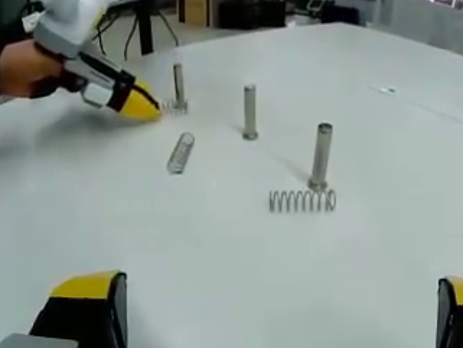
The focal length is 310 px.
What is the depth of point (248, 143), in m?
0.32
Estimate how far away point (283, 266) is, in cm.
18.9
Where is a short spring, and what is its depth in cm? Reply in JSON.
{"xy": [284, 199], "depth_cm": 24.7}
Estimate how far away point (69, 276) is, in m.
0.16
